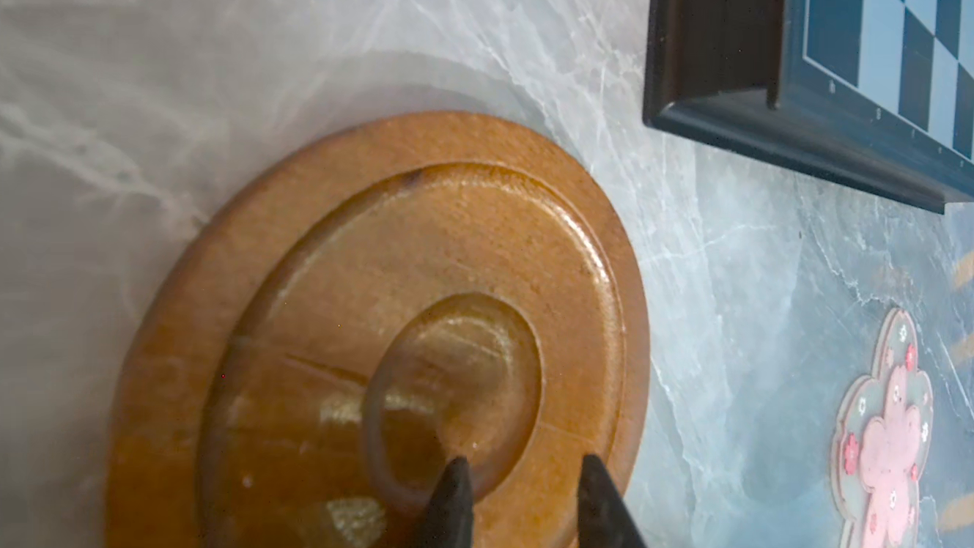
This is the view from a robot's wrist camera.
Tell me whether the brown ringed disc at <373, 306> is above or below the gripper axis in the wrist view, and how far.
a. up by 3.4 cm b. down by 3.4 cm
a
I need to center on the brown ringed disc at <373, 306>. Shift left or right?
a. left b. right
a
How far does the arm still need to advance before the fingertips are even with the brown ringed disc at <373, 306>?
0.7 cm
